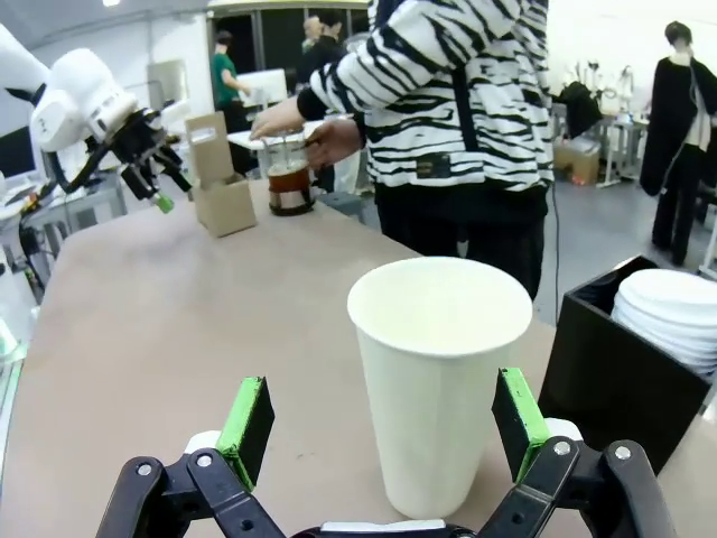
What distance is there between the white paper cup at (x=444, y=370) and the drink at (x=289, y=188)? 67.8cm.
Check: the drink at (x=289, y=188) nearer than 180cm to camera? Yep.
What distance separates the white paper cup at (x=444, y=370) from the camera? 16.1cm.
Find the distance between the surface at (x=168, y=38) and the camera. 505.8cm.
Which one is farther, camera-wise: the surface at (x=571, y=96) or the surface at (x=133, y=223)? The surface at (x=571, y=96).
